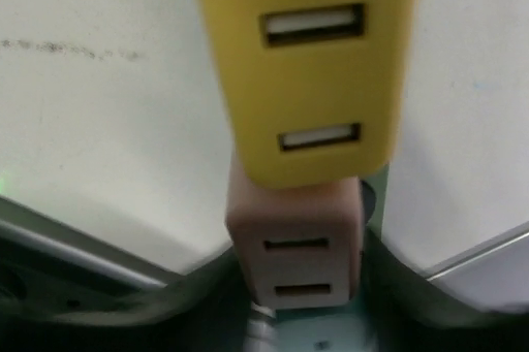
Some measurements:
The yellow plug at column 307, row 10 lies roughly 10.8 centimetres from the fingertips.
